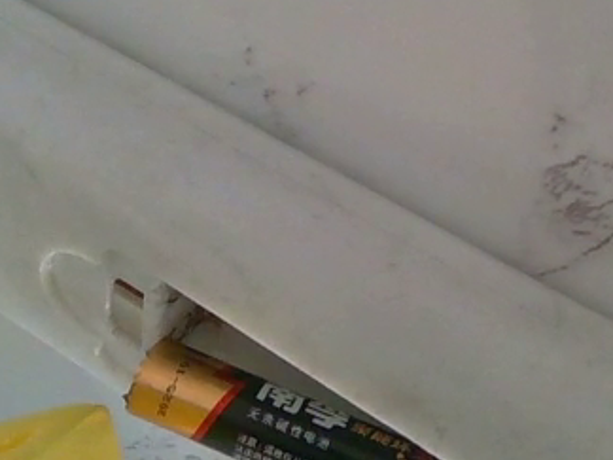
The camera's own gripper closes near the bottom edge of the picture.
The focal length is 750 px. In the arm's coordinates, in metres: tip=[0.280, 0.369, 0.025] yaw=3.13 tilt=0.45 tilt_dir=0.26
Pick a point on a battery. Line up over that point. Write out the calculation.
Battery: pixel (275, 428)
Where the gripper would land: (424, 447)
Offset right in the image ≈ -0.017 m
Offset up in the image ≈ 0.004 m
Image right, in the arm's axes = (cos(yaw), sin(yaw)) = (cos(3.13), sin(3.13)) = (-1.000, 0.012)
Image up, in the arm's axes = (-sin(yaw), cos(yaw)) = (-0.012, -1.000)
Move = offset right × image right + offset up × image up = -0.017 × (-1.000, 0.012) + 0.004 × (-0.012, -1.000) = (0.017, -0.004) m
Target = tip + move = (0.280, 0.369) + (0.017, -0.004) = (0.297, 0.365) m
Length of the move = √(0.017² + (-0.004)²) = 0.017 m
Already lined up (within 0.02 m)? 0.017 < 0.02, so yes
